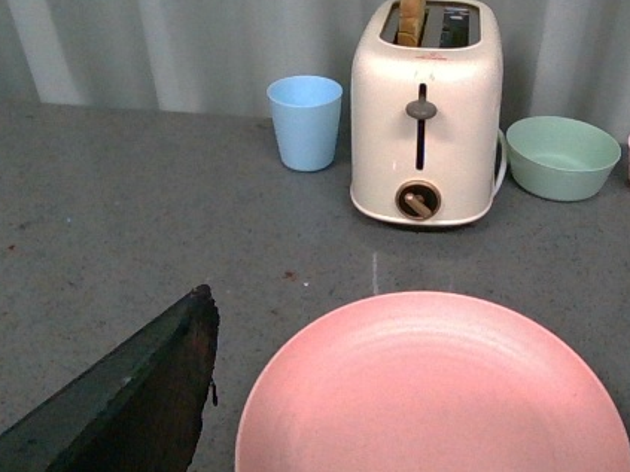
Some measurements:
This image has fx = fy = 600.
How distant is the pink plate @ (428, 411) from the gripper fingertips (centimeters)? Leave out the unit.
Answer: 31.9
